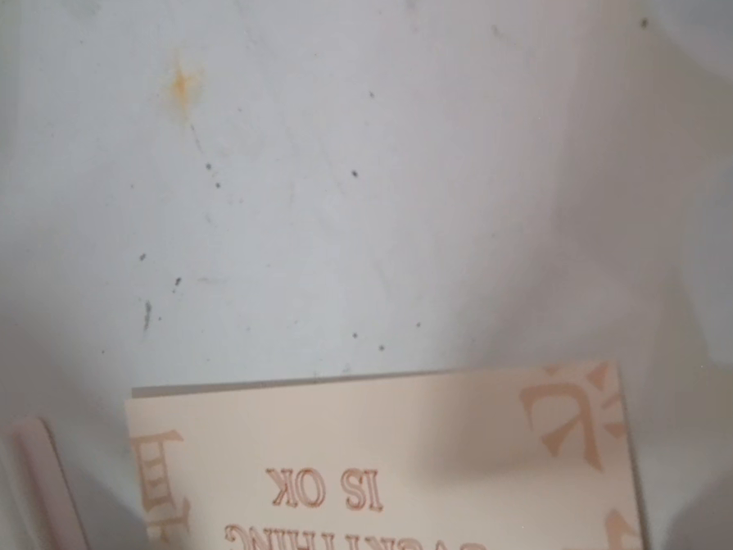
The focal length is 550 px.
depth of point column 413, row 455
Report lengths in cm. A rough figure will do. 12 cm.
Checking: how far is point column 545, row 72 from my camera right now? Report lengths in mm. 93 mm.
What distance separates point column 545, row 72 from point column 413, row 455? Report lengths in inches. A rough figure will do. 3 in.
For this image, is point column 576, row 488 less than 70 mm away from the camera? No.
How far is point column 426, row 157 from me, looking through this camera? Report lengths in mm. 111 mm.
